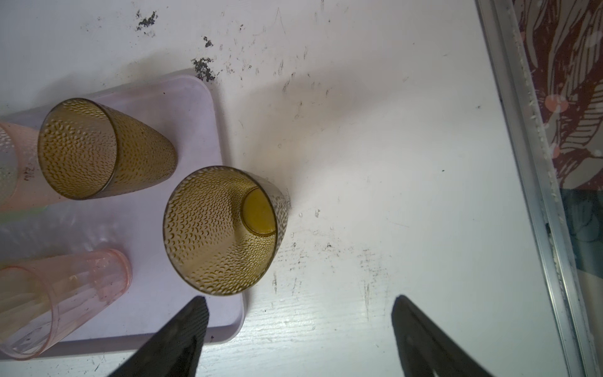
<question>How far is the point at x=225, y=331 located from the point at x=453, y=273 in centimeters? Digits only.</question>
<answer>24.3</answer>
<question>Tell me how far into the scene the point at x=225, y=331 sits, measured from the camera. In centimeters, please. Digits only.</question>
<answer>23.1</answer>
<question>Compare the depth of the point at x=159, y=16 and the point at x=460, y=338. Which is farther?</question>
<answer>point at x=159, y=16</answer>
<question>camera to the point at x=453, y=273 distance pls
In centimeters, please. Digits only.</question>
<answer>20.7</answer>
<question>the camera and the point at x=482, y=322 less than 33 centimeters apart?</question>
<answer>yes</answer>
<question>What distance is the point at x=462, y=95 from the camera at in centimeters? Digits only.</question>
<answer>20.3</answer>
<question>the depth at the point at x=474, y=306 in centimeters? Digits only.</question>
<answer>20.5</answer>
